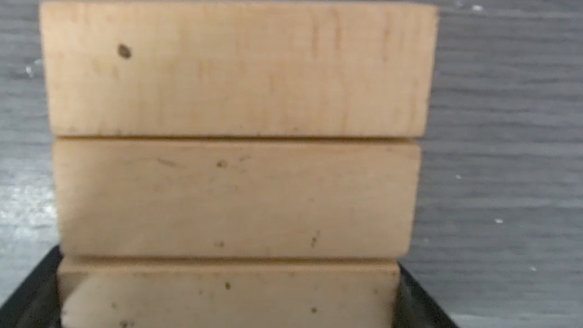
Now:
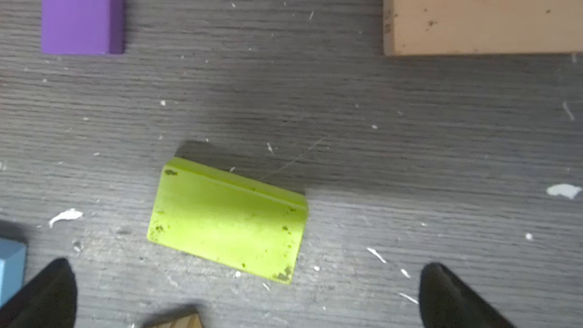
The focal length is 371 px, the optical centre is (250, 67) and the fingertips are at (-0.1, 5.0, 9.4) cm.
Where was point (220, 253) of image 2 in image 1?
out of view
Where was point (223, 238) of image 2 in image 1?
out of view
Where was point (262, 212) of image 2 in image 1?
out of view
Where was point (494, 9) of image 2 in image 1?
[228, 307]
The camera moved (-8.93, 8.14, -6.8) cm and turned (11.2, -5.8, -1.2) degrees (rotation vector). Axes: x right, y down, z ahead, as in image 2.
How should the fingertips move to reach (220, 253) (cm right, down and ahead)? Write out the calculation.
Same point in image 1: out of view, so can't triangulate
Depth ≈ 14.6 cm
Right of the camera ≈ -1.2 cm
Down from the camera ≈ 6.8 cm
From the fingertips = (right, down, depth) - fingertips = (-1.2, 6.8, 14.6) - (-0.1, 5.0, 9.4) = (-1.1, 1.8, 5.2) cm
Between the fingers? no
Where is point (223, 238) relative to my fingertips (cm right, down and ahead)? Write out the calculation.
Same point in image 1: out of view, so can't triangulate
Depth ≈ 14.6 cm
Right of the camera ≈ -1.1 cm
Down from the camera ≈ 6.3 cm
From the fingertips = (right, down, depth) - fingertips = (-1.1, 6.3, 14.6) - (-0.1, 5.0, 9.4) = (-1.0, 1.3, 5.2) cm
Between the fingers? no
